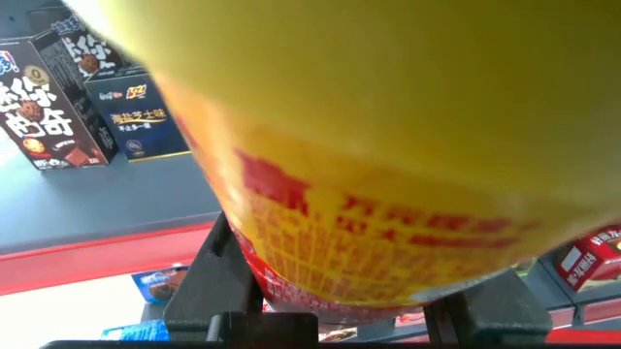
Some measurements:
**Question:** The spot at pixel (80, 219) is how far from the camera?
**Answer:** The camera is 315 mm from the spot at pixel (80, 219).

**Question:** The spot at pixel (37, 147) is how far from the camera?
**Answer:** The camera is 355 mm from the spot at pixel (37, 147).

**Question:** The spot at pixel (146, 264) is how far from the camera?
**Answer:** The camera is 306 mm from the spot at pixel (146, 264).

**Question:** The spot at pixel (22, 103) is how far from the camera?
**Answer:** The camera is 320 mm from the spot at pixel (22, 103).

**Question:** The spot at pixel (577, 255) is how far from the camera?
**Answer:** The camera is 607 mm from the spot at pixel (577, 255).

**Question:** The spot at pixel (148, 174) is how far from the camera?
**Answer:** The camera is 361 mm from the spot at pixel (148, 174).

